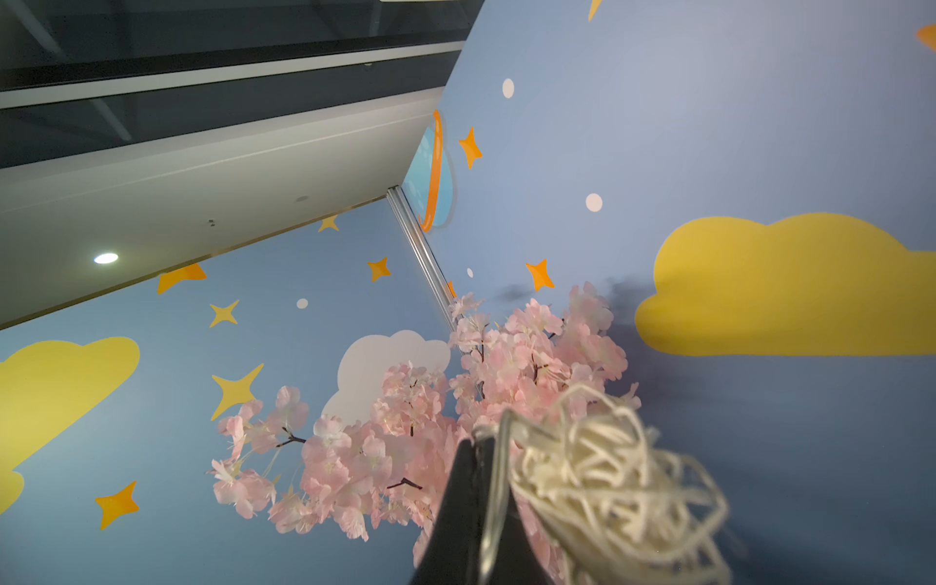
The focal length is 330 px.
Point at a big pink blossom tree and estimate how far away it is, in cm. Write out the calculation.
Location: (378, 466)
Edge pixels: (268, 514), (616, 344)
Size in the image = sqrt((616 - 268)^2 + (514 - 344)^2) = 387 px
Actual size ≈ 34.3 cm
Depth = focal length * actual size / size in the image = 330 * 34.3 / 387 = 29.2 cm
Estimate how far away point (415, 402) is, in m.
0.50
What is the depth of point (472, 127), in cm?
51.8
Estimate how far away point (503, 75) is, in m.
0.43
